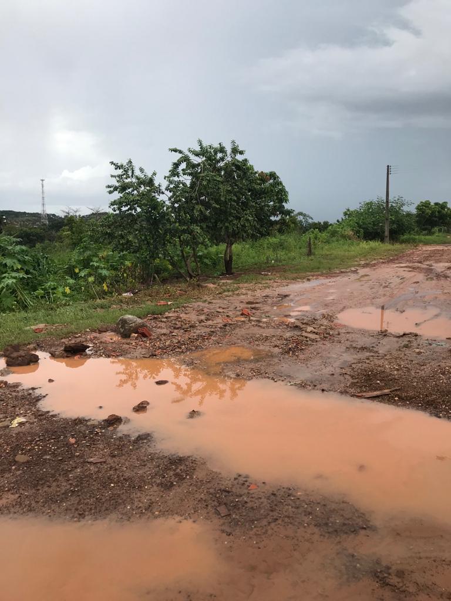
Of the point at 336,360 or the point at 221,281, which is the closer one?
the point at 336,360

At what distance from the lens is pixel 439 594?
2.28 metres

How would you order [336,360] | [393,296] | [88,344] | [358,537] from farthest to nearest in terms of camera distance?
[393,296] > [88,344] > [336,360] > [358,537]

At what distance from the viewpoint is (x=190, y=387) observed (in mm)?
5266

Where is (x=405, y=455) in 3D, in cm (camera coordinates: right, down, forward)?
(143, 123, 362)

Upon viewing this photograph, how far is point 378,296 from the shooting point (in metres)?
10.2

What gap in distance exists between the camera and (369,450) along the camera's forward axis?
3.70 m

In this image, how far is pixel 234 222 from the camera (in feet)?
44.7

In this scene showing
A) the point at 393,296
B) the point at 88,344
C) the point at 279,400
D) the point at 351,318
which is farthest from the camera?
the point at 393,296

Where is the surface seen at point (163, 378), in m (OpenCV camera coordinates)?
(-0.76, 0.97, 5.61)

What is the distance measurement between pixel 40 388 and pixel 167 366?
1.55 meters

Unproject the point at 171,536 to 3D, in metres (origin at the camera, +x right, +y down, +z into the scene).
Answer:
(-0.33, 1.44, 2.77)

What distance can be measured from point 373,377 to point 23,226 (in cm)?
3376

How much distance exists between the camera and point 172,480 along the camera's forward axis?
3.34 metres

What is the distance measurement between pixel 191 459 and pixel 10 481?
1.35m

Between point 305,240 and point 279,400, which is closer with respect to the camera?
point 279,400

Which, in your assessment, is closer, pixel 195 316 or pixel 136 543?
pixel 136 543

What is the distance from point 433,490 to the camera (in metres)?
3.15

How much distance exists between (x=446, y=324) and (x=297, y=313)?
8.53ft

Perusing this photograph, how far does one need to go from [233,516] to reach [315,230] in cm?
2622

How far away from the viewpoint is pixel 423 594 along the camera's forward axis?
7.47 feet

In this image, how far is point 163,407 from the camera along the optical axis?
15.7 feet

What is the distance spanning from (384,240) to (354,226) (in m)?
2.12
